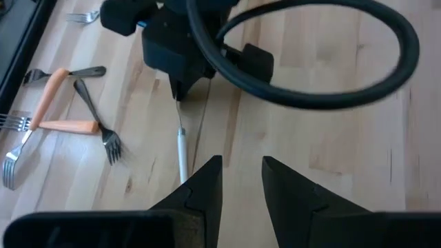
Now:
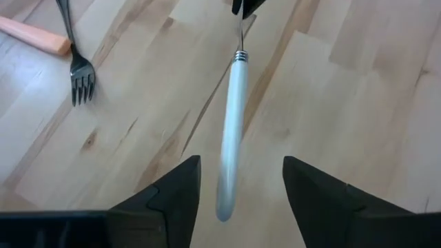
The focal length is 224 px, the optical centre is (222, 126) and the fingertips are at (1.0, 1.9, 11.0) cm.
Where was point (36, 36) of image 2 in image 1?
[76, 126]
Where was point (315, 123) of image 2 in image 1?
[283, 120]
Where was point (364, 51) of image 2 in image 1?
[306, 48]
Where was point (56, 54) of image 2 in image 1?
[91, 133]
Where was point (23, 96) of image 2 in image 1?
[80, 166]
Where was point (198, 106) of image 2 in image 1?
[193, 137]
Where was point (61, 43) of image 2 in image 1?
[92, 125]
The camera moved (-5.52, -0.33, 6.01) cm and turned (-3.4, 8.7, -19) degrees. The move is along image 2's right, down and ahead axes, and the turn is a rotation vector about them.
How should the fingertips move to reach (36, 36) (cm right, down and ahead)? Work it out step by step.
Same point in image 1: (76, 126)
Lens distortion: small
With the camera's turn undone = (76, 126) rotated by (3.4, -8.7, 19) degrees = (33, 52)
Shift in y = 52 − 36 = 16 px
Pixels from centre = 52 − 126 = -74 px
Depth = (focal length × move down − pixels from centre × move ahead) / shift = (224 × (-0.33) − (-74) × 6.01) / 16 = (-73.92 − (-444.74)) / 16 = 370.82 / 16 = 23.2 cm
Right of the camera ≈ -19.5 cm
Down from the camera ≈ -9.4 cm
Offset = (right, down, depth) − fingertips = (-19.5, -9.4, 23.2) − (1.0, 1.9, 11.0) = (-20.5, -11.3, 12.2) cm
Between the fingers? no
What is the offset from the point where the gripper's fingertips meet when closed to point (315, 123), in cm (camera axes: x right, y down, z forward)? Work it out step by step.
Same point in image 1: (283, 120)
Lens distortion: small
With the camera's turn undone = (283, 120) rotated by (3.4, -8.7, 19) degrees = (249, 121)
Shift in x = 249 − 315 = -66 px
Pixels from centre = 249 − 222 = 27 px
Depth = (focal length × move right − pixels from centre × move ahead) / shift = (224 × (-5.52) − 27 × 6.01) / (-66) = (-1236.48 − 162.27) / (-66) = -1398.75 / (-66) = 21.2 cm
Right of the camera = (x − centre x) × depth / focal length = (315 − 222) × 21.2 / 224 = 8.8 cm
Down from the camera = (y − centre y) × depth / focal length = (123 − 126) × 21.2 / 224 = -0.3 cm
Offset = (right, down, depth) − fingertips = (8.8, -0.3, 21.2) − (1.0, 1.9, 11.0) = (7.8, -2.2, 10.2) cm
Between the fingers? no
